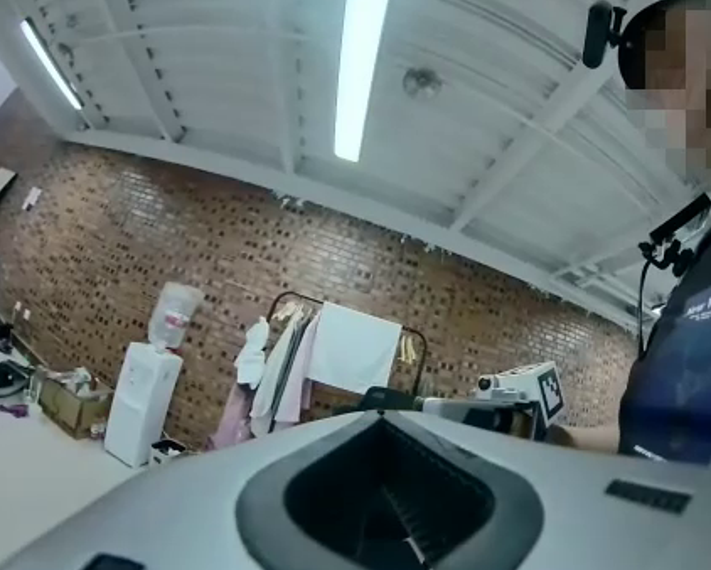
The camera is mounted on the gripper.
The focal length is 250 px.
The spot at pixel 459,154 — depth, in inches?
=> I'd say 70.7 inches.
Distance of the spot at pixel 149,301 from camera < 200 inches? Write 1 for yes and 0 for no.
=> 1
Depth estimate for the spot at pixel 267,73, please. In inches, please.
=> I'd estimate 63.1 inches.
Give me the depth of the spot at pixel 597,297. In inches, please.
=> About 92.2 inches.
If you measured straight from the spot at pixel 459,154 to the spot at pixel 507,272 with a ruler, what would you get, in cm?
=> 129.6 centimeters
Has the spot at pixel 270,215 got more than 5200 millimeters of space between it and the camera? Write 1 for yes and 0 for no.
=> 0
